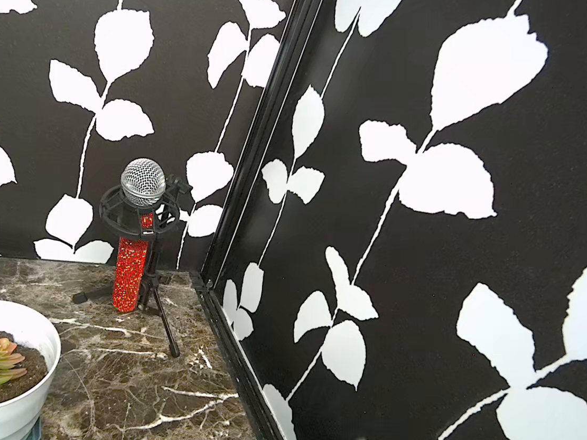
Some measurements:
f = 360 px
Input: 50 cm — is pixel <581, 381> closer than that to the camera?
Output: yes
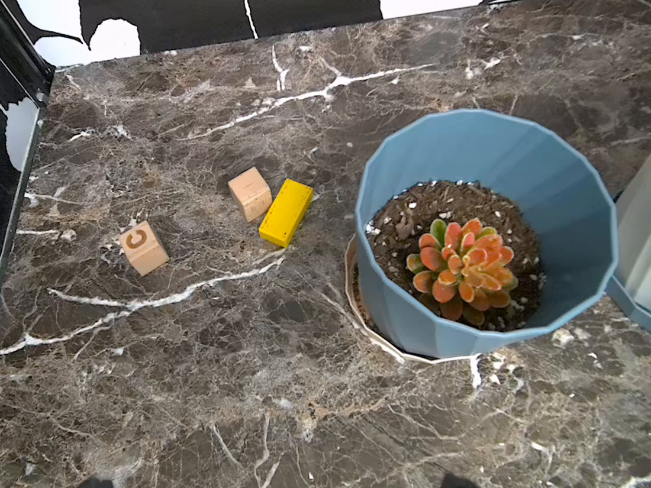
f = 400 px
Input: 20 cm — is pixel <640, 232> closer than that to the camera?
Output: no
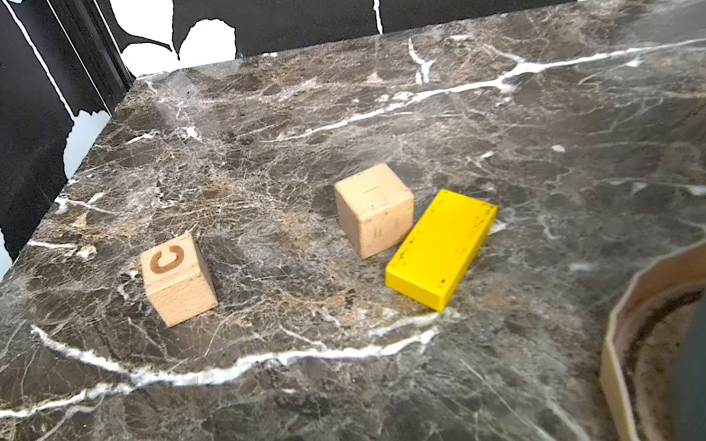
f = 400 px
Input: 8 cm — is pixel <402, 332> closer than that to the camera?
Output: no
